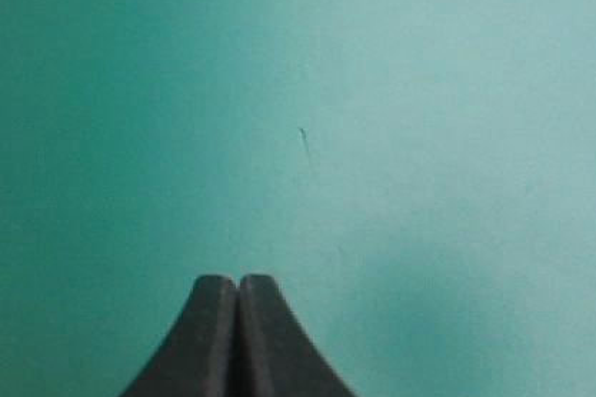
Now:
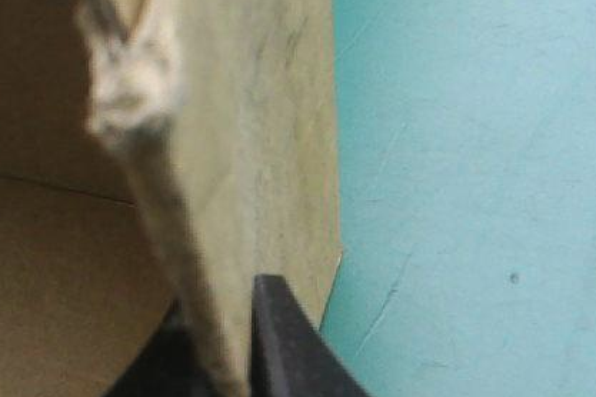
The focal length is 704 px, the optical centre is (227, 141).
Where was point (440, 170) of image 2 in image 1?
out of view
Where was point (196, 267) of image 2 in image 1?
moved
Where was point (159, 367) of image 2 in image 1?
on the gripper
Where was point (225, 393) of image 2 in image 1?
on the gripper
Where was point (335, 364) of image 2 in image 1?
on the gripper
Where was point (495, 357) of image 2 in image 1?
out of view
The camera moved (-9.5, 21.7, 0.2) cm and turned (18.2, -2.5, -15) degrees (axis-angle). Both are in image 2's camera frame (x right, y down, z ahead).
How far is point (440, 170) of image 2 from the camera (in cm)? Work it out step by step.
In image 1: out of view, so can't triangulate
Estimated depth ≈ 24.7 cm
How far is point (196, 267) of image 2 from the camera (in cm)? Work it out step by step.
In image 1: it moved, so can't triangulate
Estimated depth ≈ 8.1 cm
